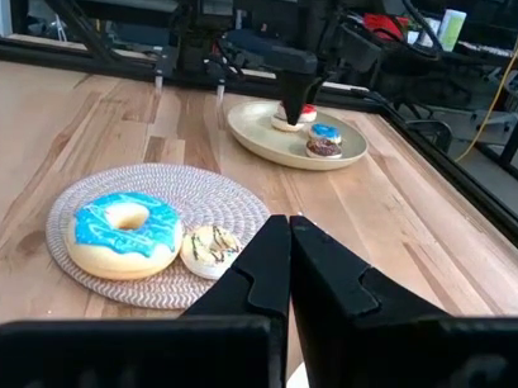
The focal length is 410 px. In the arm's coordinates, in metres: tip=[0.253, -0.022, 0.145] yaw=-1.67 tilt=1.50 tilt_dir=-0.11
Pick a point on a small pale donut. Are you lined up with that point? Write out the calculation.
Small pale donut: pixel (209, 247)
Where the gripper would land if it went straight down: below the image
Error right in the image ≈ -0.023 m
Error up in the image ≈ 0.167 m
Image right, in the arm's axes = (cos(yaw), sin(yaw)) = (cos(-1.67), sin(-1.67)) = (-0.099, -0.995)
Image up, in the arm's axes = (-sin(yaw), cos(yaw)) = (0.995, -0.099)
Move = error right × image right + error up × image up = -0.023 × (-0.099, -0.995) + 0.167 × (0.995, -0.099) = (0.168, 0.006) m
New position = tip + move = (0.253, -0.022) + (0.168, 0.006) = (0.421, -0.016) m
Length of the move = √(0.168² + 0.006²) = 0.168 m
Lined up (within 0.02 m)? 0.168 ≥ 0.02, so no
